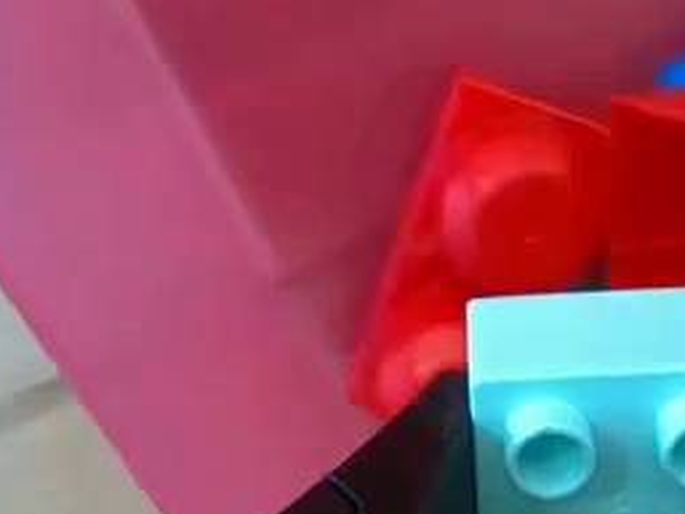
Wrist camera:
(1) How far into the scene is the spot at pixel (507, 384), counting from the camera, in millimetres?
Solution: Maybe 86 mm.
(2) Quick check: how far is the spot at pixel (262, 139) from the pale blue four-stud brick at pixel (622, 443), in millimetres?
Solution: I get 100 mm.
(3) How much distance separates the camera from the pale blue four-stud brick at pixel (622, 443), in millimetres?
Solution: 86 mm or so.
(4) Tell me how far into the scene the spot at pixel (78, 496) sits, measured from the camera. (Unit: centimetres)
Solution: It's roughly 19 cm from the lens.
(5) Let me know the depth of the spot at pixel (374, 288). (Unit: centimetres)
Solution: Approximately 18 cm.
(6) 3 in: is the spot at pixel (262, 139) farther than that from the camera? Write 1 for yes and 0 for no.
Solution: 1
